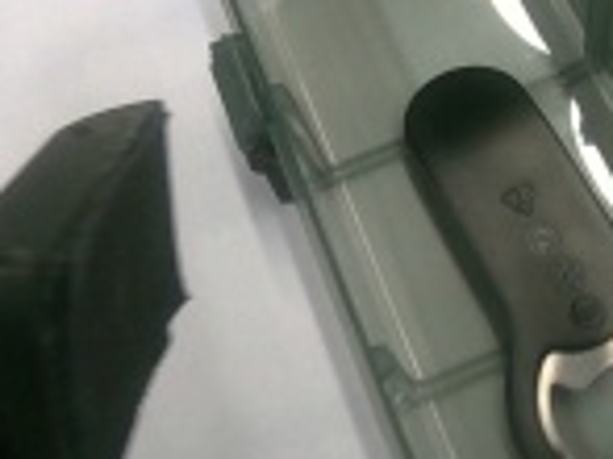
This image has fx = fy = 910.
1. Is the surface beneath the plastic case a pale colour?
Yes, it's pale.
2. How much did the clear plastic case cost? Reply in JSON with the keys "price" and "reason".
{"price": null, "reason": "The photo can't show what the case cost."}
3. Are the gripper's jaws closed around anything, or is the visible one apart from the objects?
It's apart from the objects.
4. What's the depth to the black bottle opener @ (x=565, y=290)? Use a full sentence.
The camera sees the black bottle opener @ (x=565, y=290) at a depth of 16.7 centimetres.
